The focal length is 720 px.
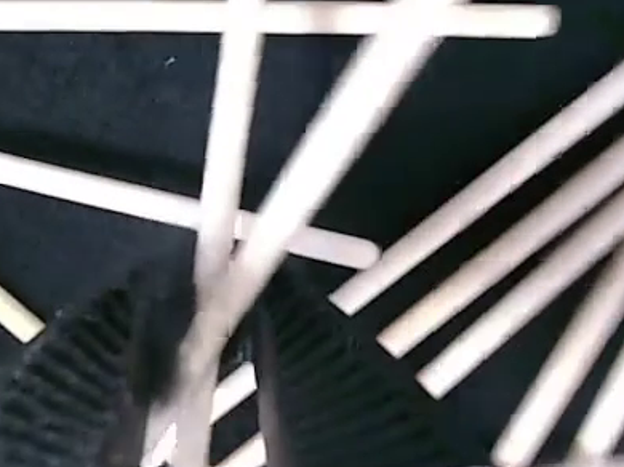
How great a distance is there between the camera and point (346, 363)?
0.10 metres

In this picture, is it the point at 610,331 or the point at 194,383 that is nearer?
the point at 194,383

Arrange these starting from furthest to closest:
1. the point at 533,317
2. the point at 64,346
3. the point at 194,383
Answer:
1. the point at 533,317
2. the point at 194,383
3. the point at 64,346

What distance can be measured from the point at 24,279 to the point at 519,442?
118 millimetres

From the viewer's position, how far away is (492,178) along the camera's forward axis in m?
0.15

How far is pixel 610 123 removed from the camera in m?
0.15

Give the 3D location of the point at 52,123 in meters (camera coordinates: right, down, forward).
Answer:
(-0.054, -0.023, 0.146)

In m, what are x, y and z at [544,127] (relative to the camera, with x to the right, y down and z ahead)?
(0.045, -0.021, 0.145)

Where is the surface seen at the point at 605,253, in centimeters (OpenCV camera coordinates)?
(6.1, 0.4, 15.8)

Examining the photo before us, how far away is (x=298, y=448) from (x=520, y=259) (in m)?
0.08

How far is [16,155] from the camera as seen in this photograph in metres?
0.15

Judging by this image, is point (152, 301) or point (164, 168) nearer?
point (152, 301)

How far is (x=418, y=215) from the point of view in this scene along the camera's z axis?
0.15 meters

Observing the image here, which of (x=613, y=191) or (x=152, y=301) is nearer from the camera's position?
(x=152, y=301)

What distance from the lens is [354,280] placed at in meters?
0.16

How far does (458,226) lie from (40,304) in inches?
3.70

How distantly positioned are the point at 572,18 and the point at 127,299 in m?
0.10

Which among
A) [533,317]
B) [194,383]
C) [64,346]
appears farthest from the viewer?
[533,317]

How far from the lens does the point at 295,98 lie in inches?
5.66

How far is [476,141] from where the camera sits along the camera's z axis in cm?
14.7

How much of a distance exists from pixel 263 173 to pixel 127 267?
3.8 cm

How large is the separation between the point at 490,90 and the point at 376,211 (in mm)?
33

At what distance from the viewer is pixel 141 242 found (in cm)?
15.8
